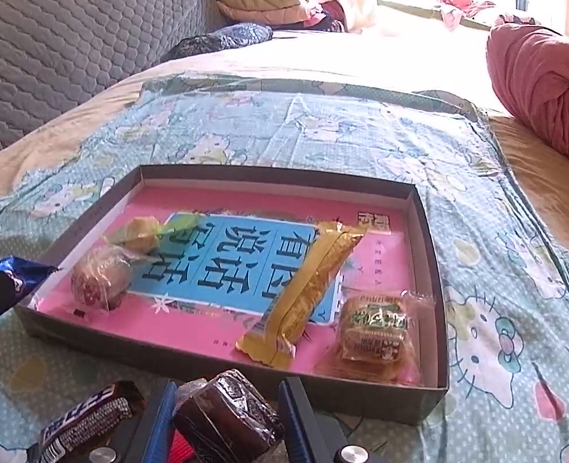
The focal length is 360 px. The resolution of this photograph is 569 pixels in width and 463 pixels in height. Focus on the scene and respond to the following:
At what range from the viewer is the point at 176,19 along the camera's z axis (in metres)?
1.168

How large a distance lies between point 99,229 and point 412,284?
0.288 metres

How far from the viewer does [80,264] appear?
0.759 ft

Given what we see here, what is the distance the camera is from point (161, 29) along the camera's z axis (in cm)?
110.5

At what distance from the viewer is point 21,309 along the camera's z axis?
0.199m

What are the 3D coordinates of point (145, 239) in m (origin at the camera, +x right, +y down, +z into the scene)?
(-0.113, 0.004, 0.276)

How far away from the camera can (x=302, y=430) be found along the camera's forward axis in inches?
3.24

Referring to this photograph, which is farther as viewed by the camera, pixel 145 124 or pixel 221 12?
pixel 221 12

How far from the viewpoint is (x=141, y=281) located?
0.865 ft

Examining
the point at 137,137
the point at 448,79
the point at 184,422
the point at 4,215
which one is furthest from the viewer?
the point at 448,79

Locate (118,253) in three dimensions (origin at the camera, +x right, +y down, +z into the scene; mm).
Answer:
(-122, 14, 242)

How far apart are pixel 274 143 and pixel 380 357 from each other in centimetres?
35.9

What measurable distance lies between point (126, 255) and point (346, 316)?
16.8 centimetres

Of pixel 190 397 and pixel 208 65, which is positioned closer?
pixel 190 397

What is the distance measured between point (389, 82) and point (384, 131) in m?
0.329

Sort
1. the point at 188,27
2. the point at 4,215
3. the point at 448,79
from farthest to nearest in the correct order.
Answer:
the point at 188,27
the point at 448,79
the point at 4,215

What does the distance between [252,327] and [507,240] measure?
28.5cm

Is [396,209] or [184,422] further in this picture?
[396,209]

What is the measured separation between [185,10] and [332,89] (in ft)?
3.154

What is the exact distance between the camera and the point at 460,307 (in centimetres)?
25.0

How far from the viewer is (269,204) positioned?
13.98 inches

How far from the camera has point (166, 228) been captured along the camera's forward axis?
0.284m

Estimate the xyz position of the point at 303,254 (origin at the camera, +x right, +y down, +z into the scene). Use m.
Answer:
(0.015, 0.019, 0.291)
